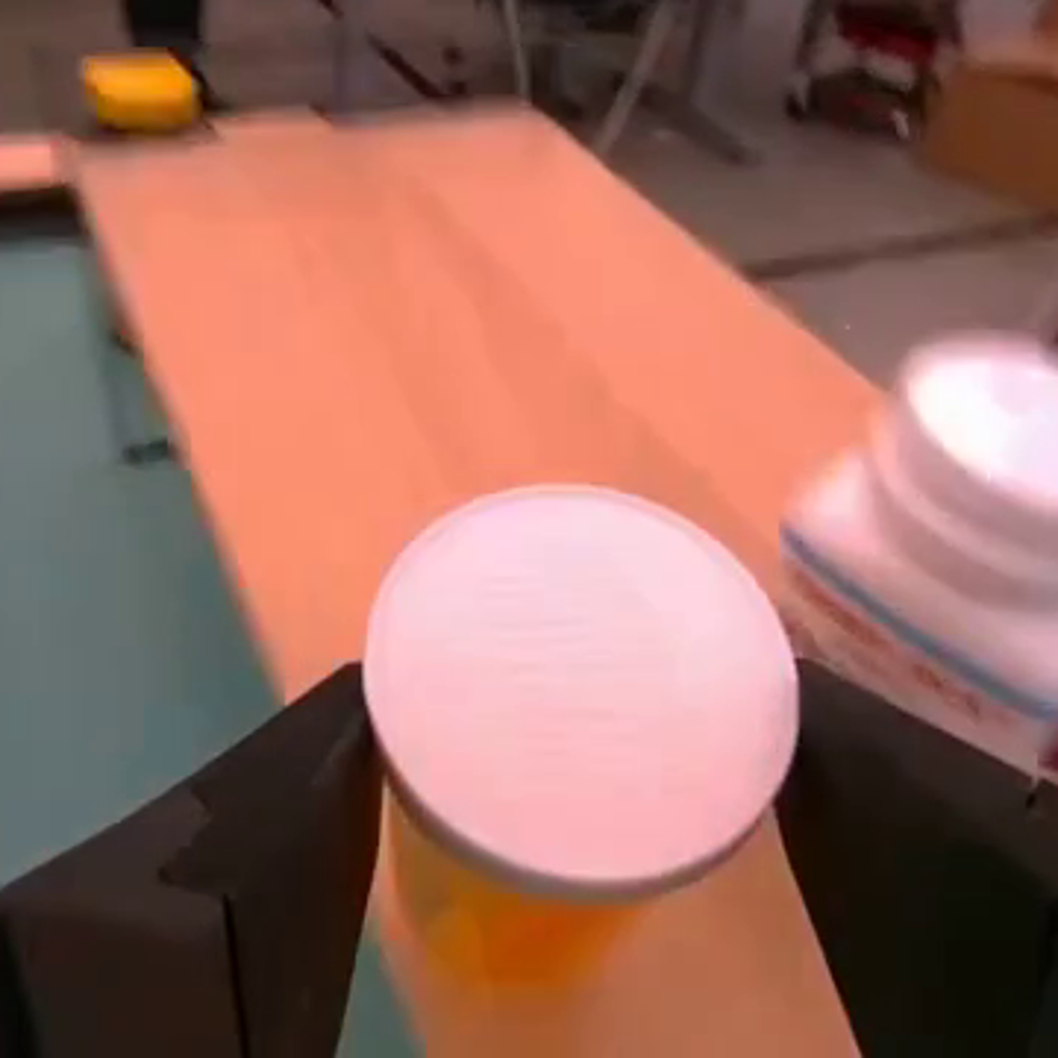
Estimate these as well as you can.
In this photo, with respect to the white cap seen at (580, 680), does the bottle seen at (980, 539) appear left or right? Right
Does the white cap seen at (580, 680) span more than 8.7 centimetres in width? No
